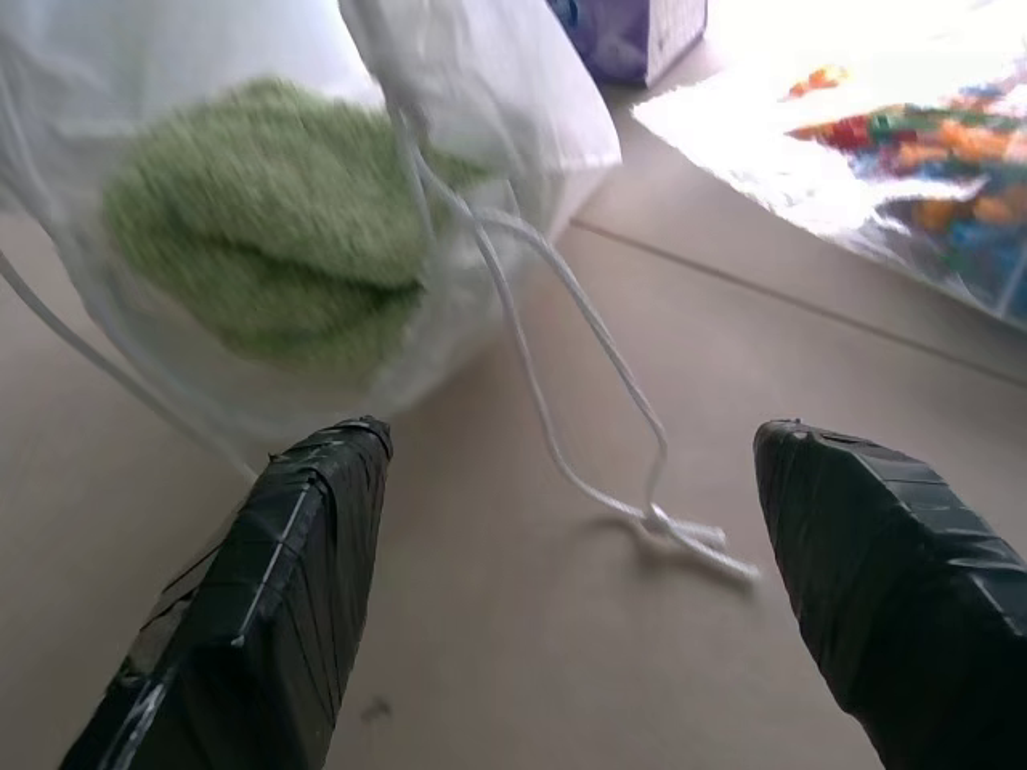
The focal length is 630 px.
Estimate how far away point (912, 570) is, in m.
0.063
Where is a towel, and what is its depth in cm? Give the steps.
Location: (262, 204)
Opposite edges: (115, 171), (422, 270)
Size in pixels = √((422 - 115)² + (270 - 171)²) = 323 px
Actual size ≈ 7.6 cm
Distance from the camera = focal length · actual size / size in pixels = 630 · 7.6 / 323 = 14.8 cm
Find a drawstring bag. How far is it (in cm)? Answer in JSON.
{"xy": [297, 215], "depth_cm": 15.0}
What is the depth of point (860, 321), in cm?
23.6
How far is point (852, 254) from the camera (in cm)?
26.3
